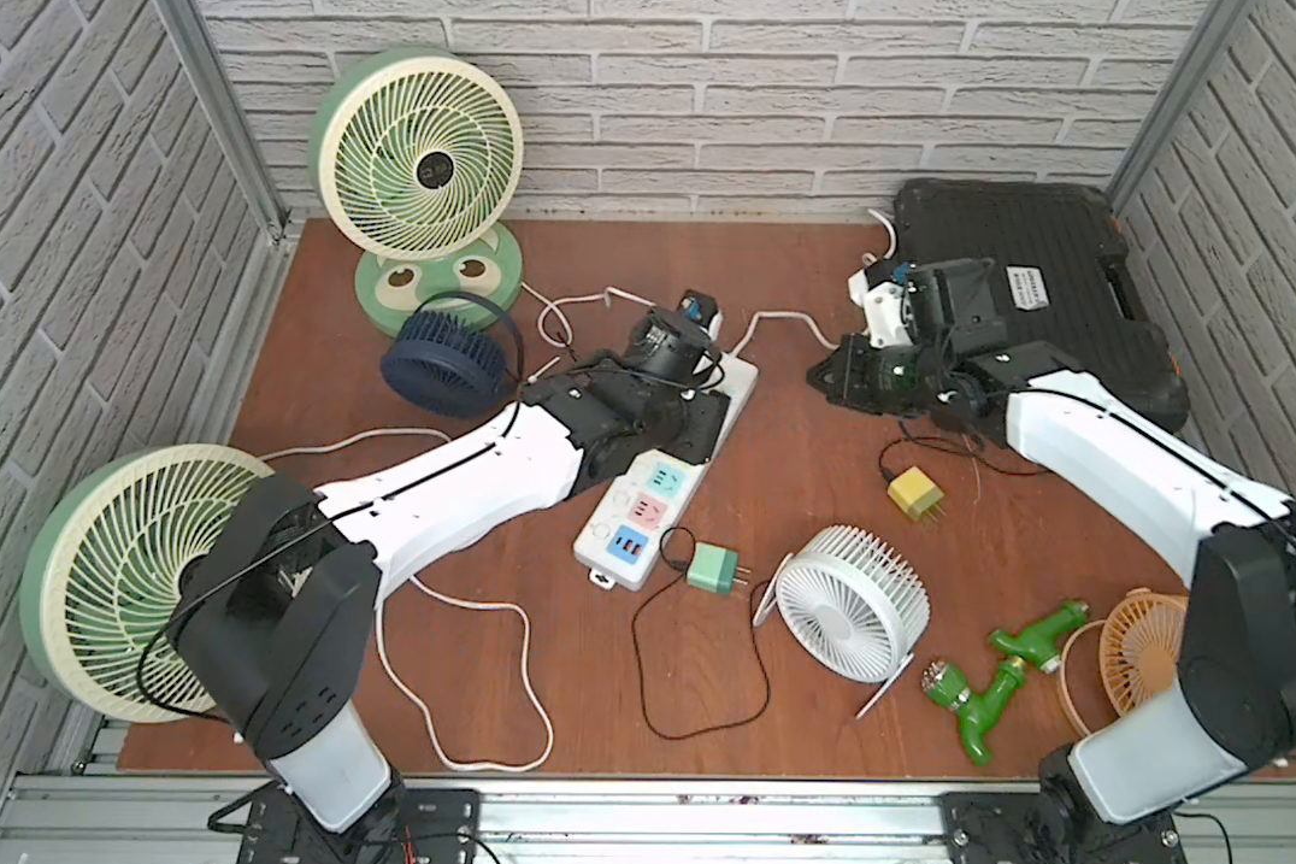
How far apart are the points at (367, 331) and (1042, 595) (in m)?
0.830
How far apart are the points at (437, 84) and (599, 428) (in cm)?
46.9
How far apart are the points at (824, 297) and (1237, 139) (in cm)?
50.0
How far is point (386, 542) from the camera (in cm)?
47.5
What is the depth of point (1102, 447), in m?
0.558
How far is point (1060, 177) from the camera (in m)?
1.221
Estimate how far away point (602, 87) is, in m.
1.098
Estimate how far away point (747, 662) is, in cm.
85.6
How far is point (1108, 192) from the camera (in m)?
1.203
